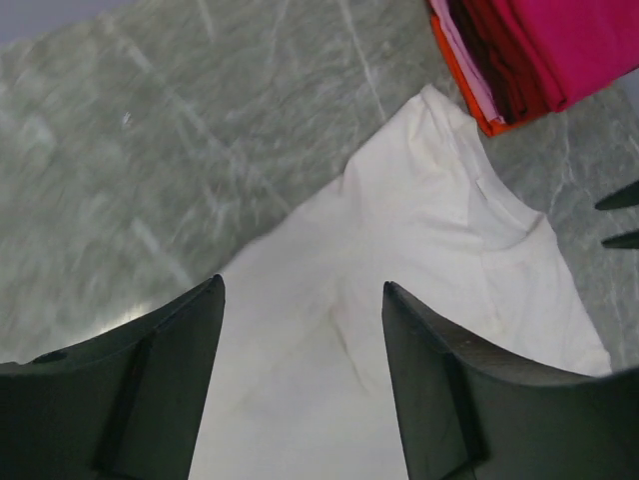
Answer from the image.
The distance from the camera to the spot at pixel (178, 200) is 32.7 cm.
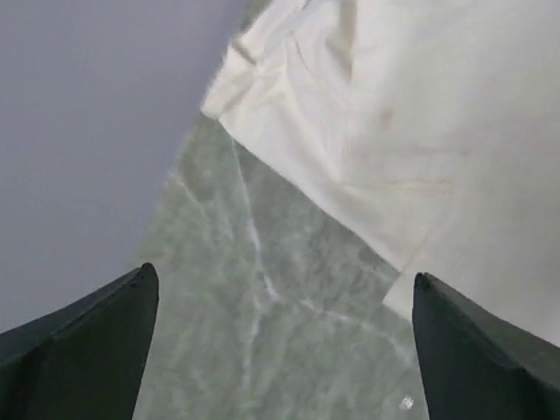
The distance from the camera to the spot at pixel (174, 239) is 43.5 cm.
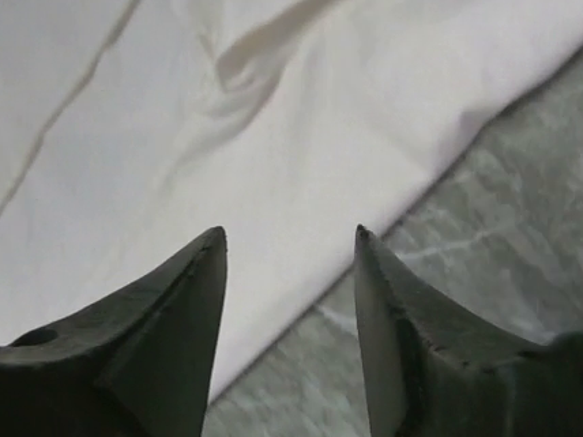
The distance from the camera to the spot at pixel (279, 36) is 21.8 cm.
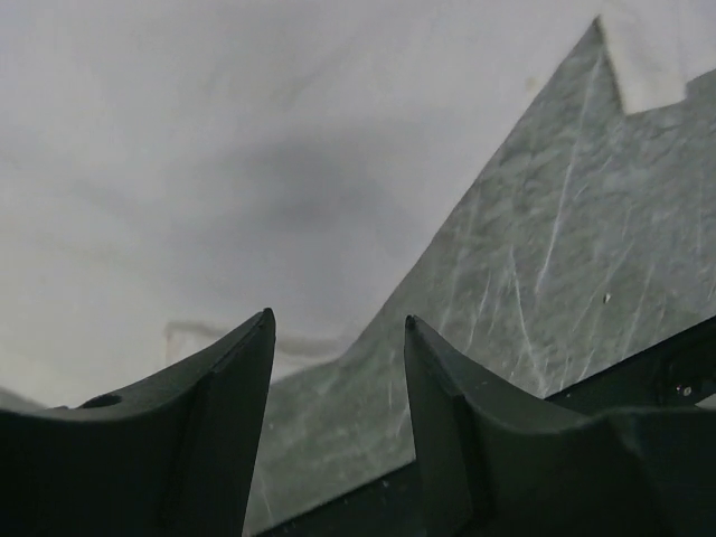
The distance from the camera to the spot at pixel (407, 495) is 34.7 cm.
